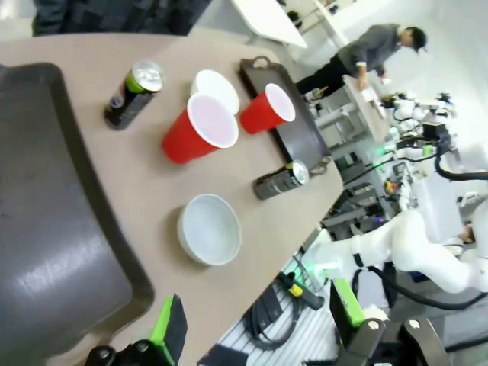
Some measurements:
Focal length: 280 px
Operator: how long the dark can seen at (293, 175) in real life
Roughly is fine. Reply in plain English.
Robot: At full length, the dark can seen at (293, 175) measures close to 0.13 meters.
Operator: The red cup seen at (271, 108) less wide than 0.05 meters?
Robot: no
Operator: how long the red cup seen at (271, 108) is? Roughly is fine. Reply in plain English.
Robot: Physically, the red cup seen at (271, 108) is about 0.13 meters in length.
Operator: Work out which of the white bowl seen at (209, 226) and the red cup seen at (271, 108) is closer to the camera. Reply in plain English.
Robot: Depth-wise, of the white bowl seen at (209, 226) and the red cup seen at (271, 108), the nearer is the white bowl.
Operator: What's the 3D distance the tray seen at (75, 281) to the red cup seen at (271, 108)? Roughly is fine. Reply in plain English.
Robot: The vector from the tray seen at (75, 281) to the red cup seen at (271, 108) has a length of 0.49 meters.
